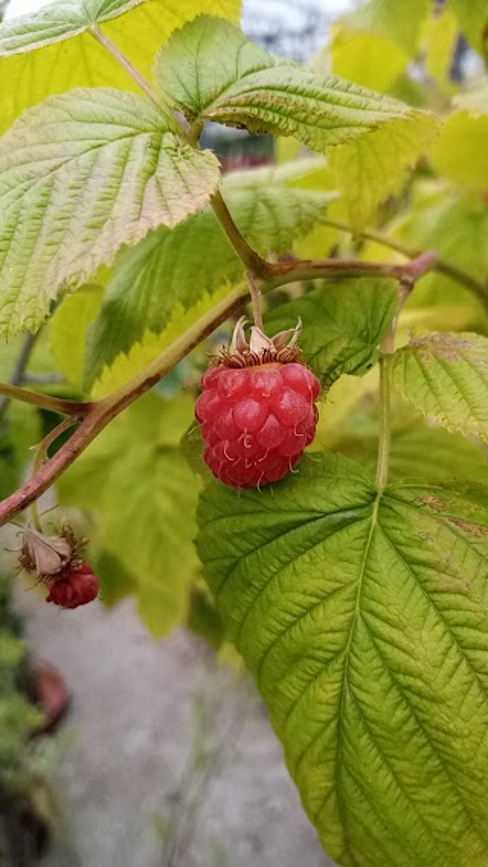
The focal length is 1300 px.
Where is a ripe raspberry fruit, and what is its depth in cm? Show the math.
Pixel: (256, 409)
Edges: (243, 486), (269, 339)
Size in the image = sqrt((269 - 243)^2 + (486 - 339)^2) = 149 px
Actual size ≈ 2.2 cm
Distance = focal length * actual size / size in the image = 1300 * 2.2 / 149 = 19.2 cm
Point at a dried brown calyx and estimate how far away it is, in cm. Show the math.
Pixel: (261, 348)
Edges: (221, 352), (296, 343)
Size in the image = sqrt((296 - 221)^2 + (352 - 343)^2) = 76 px
Actual size ≈ 1.1 cm
Distance = focal length * actual size / size in the image = 1300 * 1.1 / 76 = 18.8 cm
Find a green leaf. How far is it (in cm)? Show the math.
Pixel: (269, 90)
Edges: (159, 57), (430, 130)
Size in the image = sqrt((430 - 159)^2 + (130 - 57)^2) = 281 px
Actual size ≈ 4.3 cm
Distance = focal length * actual size / size in the image = 1300 * 4.3 / 281 = 19.9 cm
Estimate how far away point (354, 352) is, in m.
0.218
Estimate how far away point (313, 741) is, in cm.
20.4
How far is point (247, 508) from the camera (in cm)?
20.9
